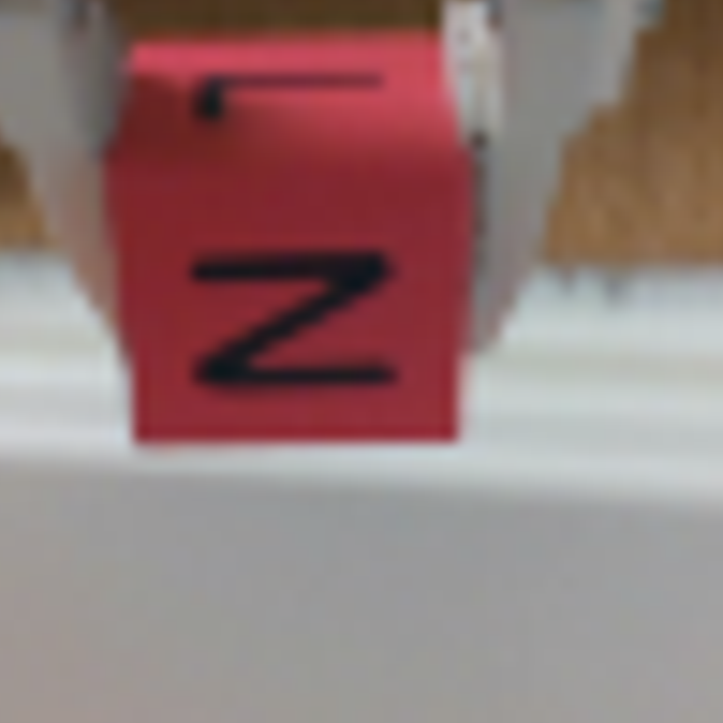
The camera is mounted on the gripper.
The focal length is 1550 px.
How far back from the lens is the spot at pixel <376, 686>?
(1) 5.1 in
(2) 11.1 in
2
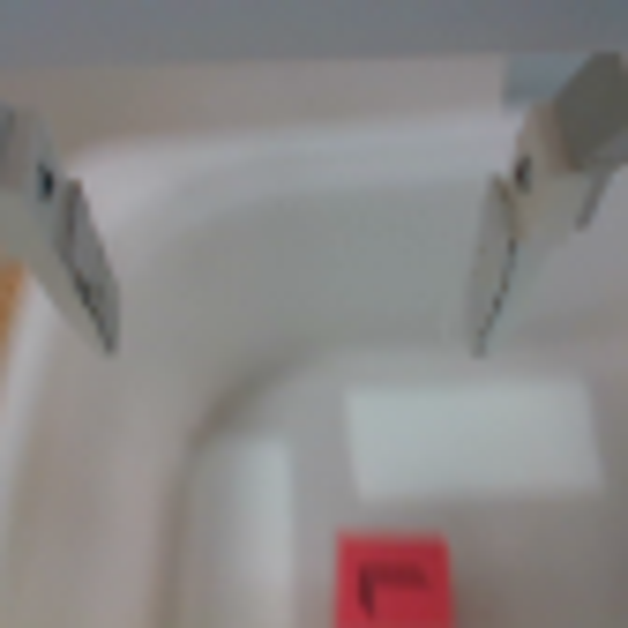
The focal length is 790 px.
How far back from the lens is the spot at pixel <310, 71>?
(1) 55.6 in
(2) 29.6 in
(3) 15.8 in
3
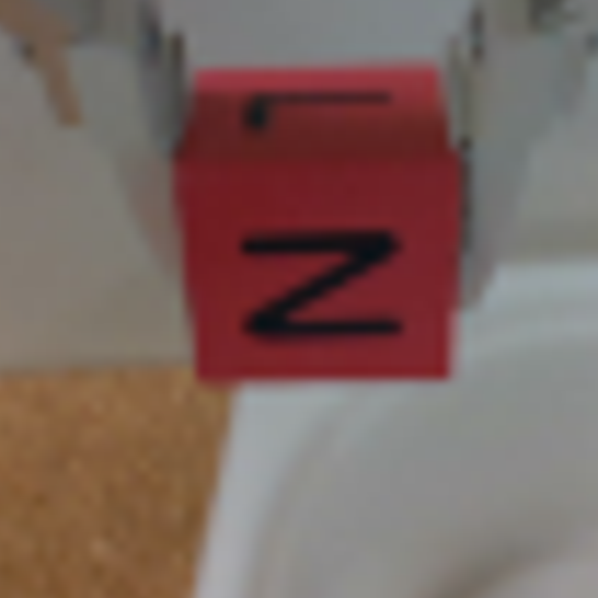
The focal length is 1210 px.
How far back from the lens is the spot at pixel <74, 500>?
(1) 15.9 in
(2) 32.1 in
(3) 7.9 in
1
